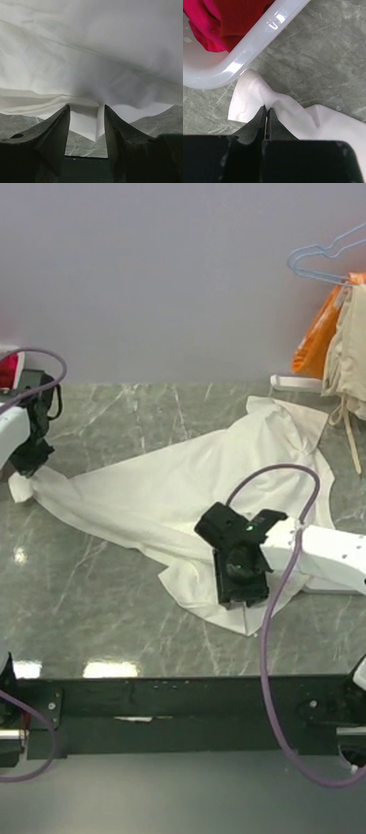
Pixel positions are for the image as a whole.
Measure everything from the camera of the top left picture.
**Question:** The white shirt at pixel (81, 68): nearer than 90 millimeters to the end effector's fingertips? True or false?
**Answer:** true

